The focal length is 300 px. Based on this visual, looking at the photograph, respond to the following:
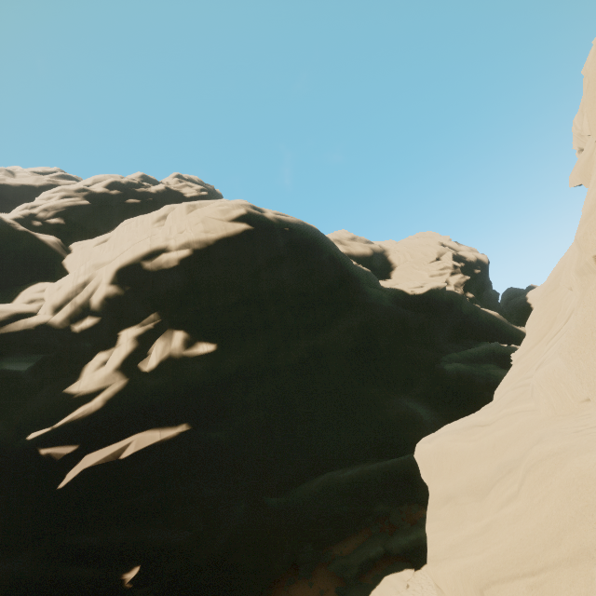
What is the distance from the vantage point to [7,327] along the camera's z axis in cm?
2370

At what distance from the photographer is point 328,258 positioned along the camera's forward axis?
1529 inches

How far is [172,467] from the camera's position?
2122 cm

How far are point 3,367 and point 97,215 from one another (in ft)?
88.1

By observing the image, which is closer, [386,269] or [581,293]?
[581,293]

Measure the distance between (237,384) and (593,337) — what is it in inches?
891

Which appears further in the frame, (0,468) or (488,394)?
(488,394)

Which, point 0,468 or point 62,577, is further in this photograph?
point 0,468

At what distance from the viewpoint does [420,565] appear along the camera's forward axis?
19703 mm

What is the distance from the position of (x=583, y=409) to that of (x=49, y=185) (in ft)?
250

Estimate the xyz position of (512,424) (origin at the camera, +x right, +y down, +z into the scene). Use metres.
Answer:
(5.72, 3.36, 7.95)

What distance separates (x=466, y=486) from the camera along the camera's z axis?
25.9ft

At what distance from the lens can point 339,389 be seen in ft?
96.2

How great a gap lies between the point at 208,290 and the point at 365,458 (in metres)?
19.9

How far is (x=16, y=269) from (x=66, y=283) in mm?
12252

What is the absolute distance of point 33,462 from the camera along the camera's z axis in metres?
18.0

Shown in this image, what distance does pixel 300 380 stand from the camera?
90.9 feet

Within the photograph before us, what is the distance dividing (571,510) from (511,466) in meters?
2.86

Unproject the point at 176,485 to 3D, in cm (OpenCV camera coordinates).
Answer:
(-867, 1338, 2125)

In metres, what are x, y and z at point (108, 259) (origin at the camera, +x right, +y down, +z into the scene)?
(-17.88, -3.65, 28.11)

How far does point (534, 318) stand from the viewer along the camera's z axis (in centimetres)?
1261

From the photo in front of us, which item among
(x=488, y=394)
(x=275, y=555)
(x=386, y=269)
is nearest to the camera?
(x=275, y=555)

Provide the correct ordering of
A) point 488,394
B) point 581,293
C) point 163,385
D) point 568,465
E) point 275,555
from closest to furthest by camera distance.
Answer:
1. point 568,465
2. point 581,293
3. point 275,555
4. point 163,385
5. point 488,394
